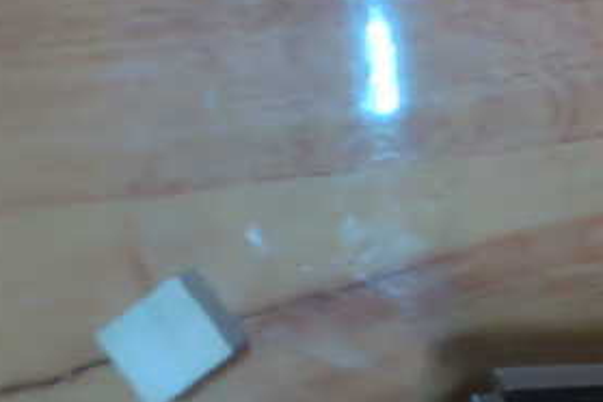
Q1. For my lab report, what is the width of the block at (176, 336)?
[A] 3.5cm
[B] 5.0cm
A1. [A]

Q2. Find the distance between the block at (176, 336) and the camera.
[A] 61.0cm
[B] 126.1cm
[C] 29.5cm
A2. [C]

